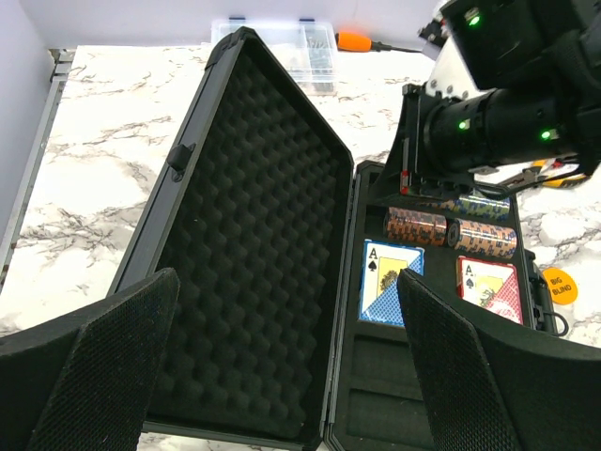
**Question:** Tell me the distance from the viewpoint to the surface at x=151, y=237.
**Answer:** 23.7 cm

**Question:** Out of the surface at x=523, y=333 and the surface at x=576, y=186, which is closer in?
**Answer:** The surface at x=523, y=333

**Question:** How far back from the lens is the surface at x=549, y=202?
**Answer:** 53.7 cm

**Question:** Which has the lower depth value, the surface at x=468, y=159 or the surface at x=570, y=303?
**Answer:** The surface at x=468, y=159

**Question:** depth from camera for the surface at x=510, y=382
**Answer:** 6.9 cm

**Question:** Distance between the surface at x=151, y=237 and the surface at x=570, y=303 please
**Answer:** 50.1 cm

